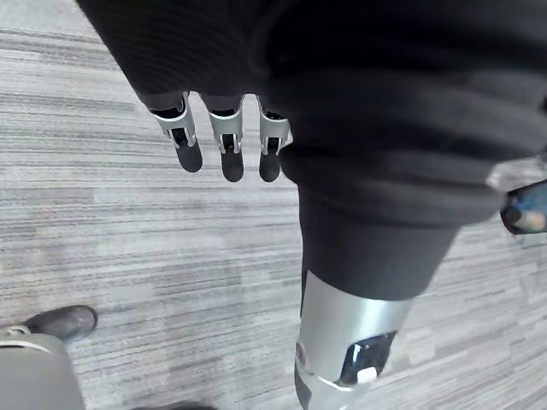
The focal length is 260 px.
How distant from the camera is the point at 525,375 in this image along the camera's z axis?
87.1 centimetres

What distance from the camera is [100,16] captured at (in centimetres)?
6.2

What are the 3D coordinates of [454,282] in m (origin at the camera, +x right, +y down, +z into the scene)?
(0.546, 0.217, 0.817)

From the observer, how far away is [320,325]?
0.07 metres

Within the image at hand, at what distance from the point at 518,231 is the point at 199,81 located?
1.31 metres

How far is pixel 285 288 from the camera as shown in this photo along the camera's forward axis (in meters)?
0.61

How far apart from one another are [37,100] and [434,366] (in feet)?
3.72

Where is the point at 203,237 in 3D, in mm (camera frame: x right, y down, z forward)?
(-165, 53, 559)

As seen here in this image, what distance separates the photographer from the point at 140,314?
50.1 centimetres

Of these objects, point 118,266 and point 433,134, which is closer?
point 433,134

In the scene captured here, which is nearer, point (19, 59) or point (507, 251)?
point (19, 59)

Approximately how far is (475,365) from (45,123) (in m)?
1.25

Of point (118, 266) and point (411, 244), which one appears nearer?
point (411, 244)

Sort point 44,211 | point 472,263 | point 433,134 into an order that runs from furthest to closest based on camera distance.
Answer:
point 472,263 > point 44,211 > point 433,134

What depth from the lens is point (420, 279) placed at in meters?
0.07

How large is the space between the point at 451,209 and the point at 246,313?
0.57 metres

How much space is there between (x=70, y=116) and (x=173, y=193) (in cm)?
23.6

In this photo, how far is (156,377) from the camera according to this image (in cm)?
49.6

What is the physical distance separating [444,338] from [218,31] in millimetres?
954

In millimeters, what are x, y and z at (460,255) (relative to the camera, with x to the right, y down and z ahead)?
(586, 139, 848)

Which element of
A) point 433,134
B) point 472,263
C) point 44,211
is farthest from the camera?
point 472,263

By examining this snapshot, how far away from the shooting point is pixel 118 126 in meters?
0.53

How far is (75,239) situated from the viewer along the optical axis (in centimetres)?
48.0
